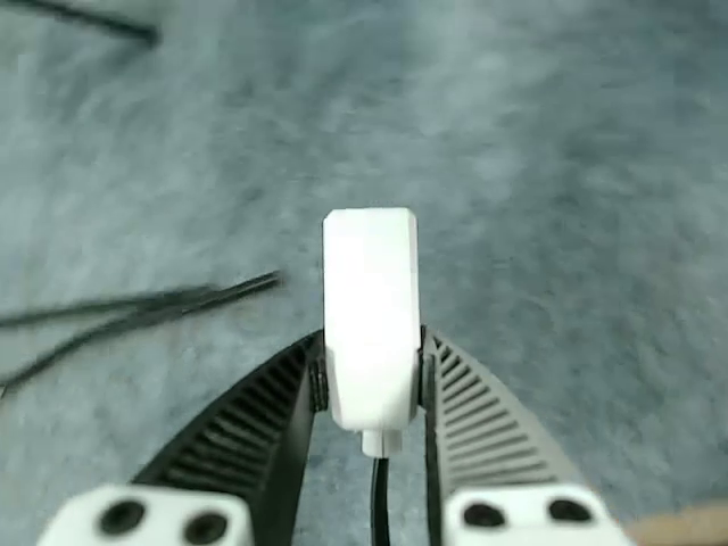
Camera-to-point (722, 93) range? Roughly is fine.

139 mm

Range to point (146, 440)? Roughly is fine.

196 mm

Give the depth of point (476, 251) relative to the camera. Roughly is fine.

160 mm

